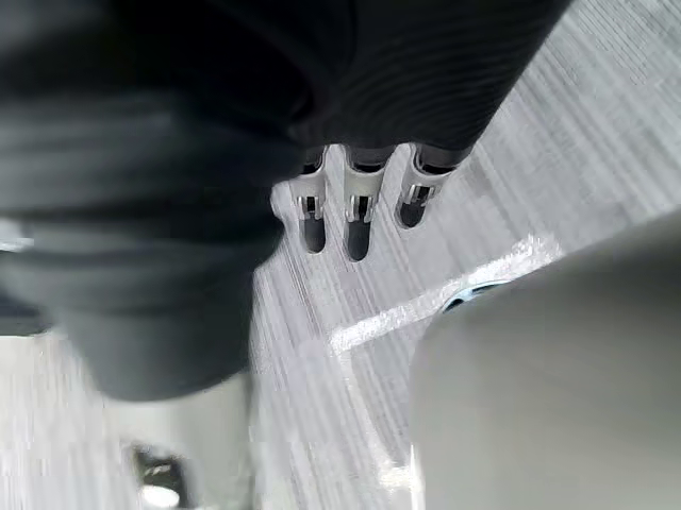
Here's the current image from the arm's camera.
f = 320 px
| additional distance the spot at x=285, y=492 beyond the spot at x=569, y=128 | 17.1 cm |
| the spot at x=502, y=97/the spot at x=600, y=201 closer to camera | The spot at x=502, y=97 |
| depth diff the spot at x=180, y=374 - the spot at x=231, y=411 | -4.9 cm |
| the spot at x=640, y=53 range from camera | 43.4 cm |
